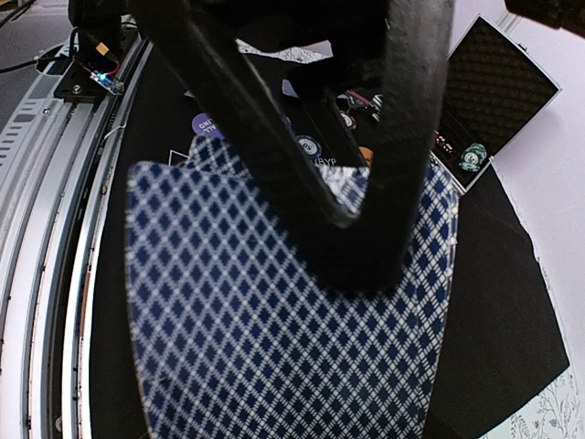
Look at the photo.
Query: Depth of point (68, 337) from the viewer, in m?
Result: 0.201
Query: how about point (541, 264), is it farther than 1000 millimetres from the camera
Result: No
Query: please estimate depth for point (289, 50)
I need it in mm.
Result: 521
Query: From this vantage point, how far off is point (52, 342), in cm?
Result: 18.5
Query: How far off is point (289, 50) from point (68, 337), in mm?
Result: 551
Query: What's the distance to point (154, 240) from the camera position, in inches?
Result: 1.9
